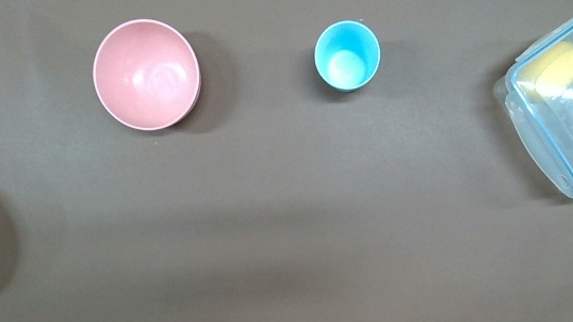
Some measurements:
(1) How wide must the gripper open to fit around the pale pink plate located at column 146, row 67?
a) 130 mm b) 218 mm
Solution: a) 130 mm
